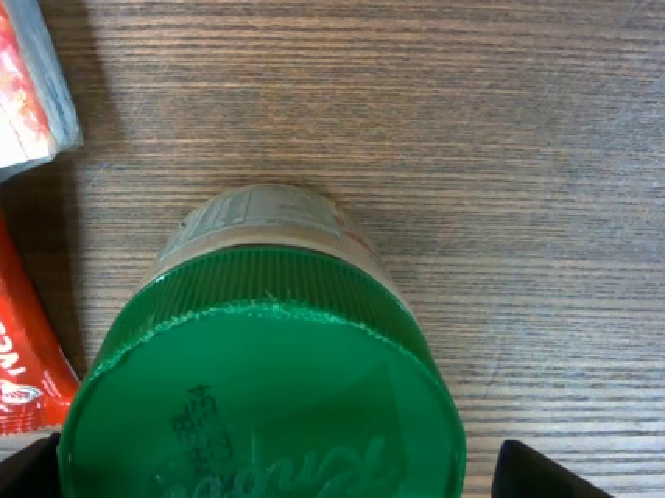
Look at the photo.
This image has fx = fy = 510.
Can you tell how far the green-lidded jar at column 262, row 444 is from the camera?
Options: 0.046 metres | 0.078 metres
0.078 metres
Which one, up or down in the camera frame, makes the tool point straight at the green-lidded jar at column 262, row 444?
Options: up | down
up
